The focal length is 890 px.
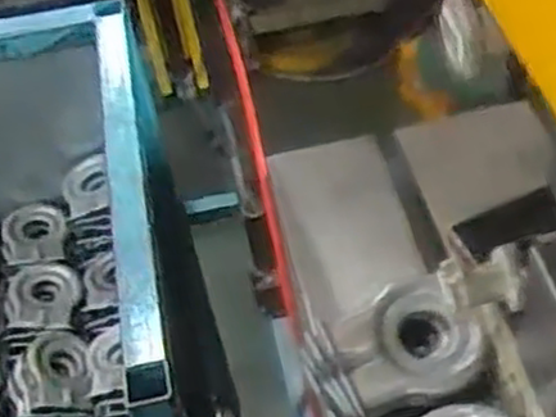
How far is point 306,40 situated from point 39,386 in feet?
5.964

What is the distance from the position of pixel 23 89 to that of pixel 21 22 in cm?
21.4

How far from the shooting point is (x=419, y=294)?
0.660 m

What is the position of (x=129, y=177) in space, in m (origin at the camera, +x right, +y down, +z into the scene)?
(-0.155, -0.032, 0.960)

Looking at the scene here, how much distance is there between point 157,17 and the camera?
2.959 ft

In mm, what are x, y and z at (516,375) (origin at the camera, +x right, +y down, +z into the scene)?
(161, 113, 587)

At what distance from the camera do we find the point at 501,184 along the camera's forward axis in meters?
0.811

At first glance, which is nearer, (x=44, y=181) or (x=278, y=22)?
(x=44, y=181)

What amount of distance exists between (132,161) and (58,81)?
1.342ft

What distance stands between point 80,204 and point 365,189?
558 millimetres

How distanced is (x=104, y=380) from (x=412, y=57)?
186.6cm

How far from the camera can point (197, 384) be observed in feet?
5.968

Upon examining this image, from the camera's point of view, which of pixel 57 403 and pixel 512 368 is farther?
pixel 57 403

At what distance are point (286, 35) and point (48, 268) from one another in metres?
1.649

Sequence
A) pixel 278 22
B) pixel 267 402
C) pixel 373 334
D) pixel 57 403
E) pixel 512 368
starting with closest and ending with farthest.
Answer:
1. pixel 512 368
2. pixel 373 334
3. pixel 57 403
4. pixel 267 402
5. pixel 278 22

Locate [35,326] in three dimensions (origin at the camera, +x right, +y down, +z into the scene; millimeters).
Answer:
(-317, 156, 1220)

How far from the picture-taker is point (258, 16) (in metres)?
2.664

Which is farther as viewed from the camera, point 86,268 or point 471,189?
point 86,268

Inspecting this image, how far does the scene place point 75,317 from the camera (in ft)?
4.034

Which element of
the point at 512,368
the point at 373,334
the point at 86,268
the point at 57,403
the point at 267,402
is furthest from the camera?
the point at 267,402

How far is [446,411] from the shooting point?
618mm

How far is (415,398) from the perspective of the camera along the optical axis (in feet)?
2.097

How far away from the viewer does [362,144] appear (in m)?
0.896
